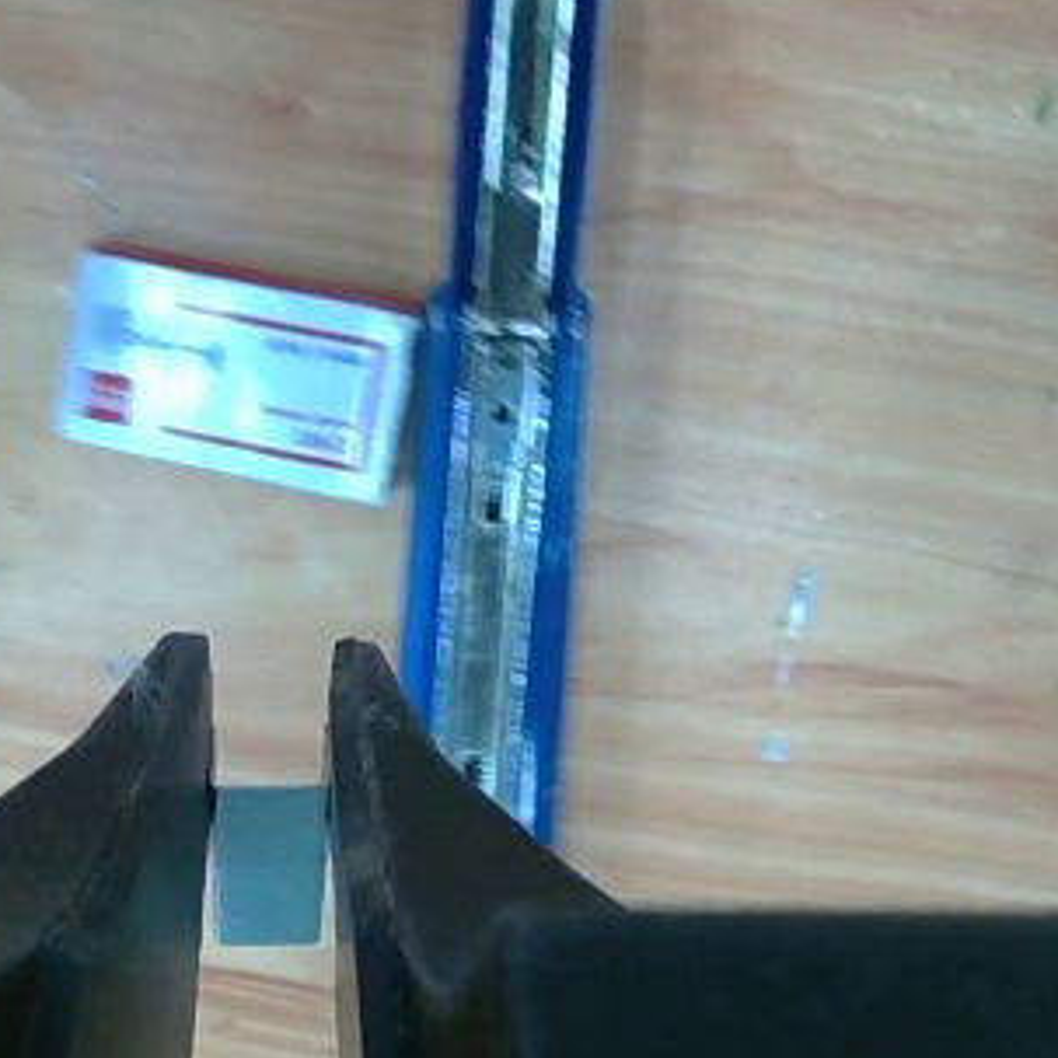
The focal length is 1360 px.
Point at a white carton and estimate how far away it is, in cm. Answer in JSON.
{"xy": [228, 371], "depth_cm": 27.0}
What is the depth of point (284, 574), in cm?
29.1
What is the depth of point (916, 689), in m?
0.278
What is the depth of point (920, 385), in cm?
26.5
